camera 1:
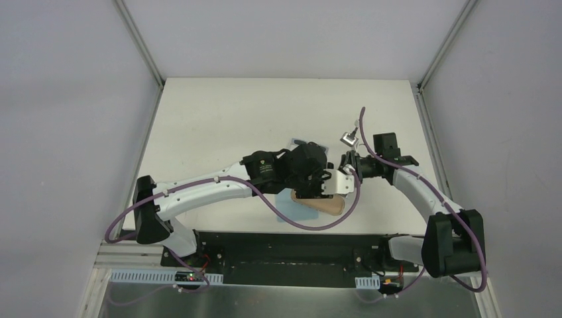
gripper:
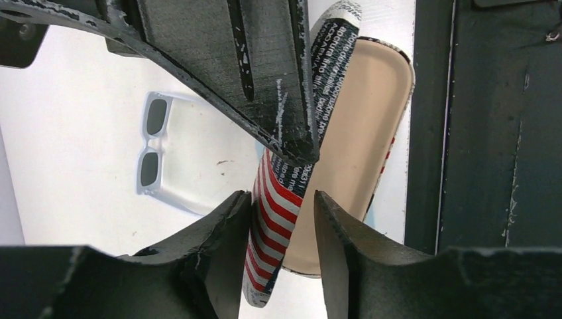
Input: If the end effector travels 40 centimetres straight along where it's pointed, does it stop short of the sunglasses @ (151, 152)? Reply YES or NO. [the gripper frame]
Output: NO
